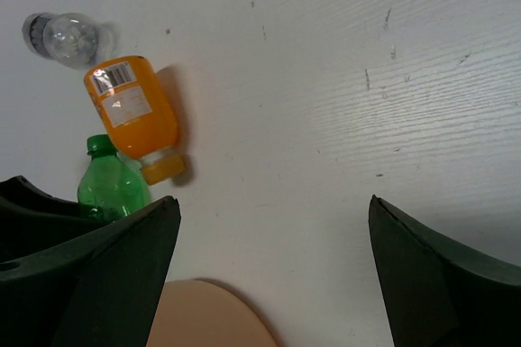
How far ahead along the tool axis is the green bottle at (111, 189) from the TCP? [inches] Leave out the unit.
4.6

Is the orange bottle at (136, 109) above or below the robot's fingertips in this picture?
above

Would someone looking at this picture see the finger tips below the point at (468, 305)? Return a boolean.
false

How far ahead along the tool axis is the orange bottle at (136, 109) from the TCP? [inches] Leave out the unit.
6.3

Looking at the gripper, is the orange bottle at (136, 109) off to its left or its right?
left

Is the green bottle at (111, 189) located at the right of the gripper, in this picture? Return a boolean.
false

